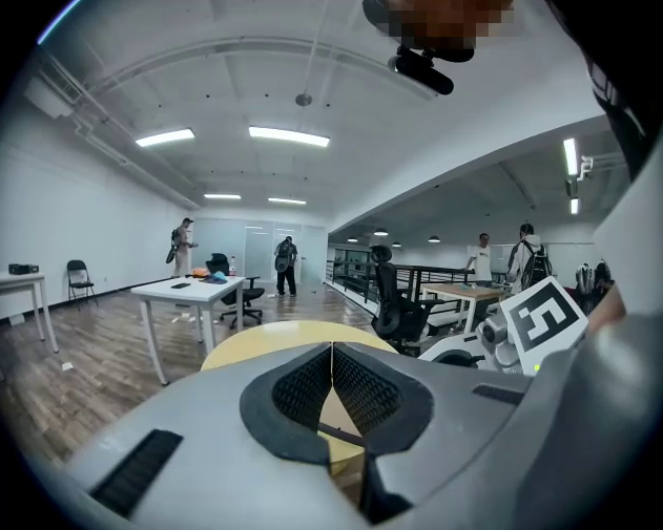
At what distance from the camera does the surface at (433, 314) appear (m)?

2.59

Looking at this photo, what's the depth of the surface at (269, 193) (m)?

5.54

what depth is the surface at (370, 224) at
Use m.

6.12

